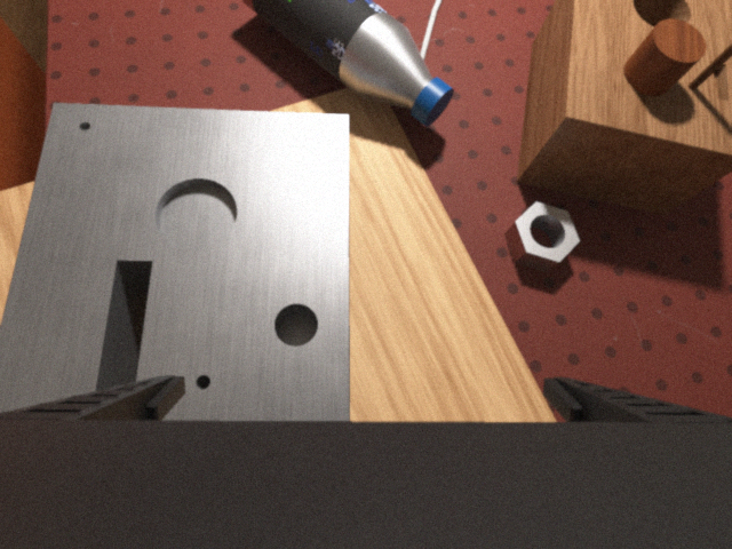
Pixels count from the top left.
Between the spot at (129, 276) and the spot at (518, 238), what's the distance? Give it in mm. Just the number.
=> 239
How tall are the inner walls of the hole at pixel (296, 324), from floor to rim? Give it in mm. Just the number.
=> 25
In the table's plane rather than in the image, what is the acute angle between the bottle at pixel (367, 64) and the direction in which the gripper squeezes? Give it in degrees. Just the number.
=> 42
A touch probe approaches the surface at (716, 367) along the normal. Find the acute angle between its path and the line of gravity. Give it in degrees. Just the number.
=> 0
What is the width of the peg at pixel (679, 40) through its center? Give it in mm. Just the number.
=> 31
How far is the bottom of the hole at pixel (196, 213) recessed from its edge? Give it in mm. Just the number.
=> 7
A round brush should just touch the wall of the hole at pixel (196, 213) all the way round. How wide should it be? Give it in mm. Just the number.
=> 44
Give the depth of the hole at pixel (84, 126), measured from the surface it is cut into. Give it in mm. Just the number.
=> 4
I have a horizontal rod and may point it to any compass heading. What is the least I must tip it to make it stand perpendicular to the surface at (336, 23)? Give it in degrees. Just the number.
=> 56
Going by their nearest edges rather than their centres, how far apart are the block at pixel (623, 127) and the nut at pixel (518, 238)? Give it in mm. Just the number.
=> 26
